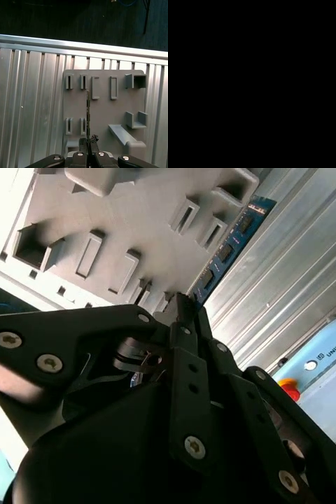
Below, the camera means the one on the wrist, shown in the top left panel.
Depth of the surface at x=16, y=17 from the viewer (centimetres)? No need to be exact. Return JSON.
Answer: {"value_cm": 115}
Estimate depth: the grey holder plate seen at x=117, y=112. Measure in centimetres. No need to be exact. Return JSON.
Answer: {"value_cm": 36}
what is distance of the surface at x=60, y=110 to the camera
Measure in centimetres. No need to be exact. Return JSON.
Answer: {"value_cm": 36}
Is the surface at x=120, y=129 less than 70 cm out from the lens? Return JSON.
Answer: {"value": true}
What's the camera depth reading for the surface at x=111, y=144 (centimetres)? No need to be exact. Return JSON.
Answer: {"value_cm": 36}
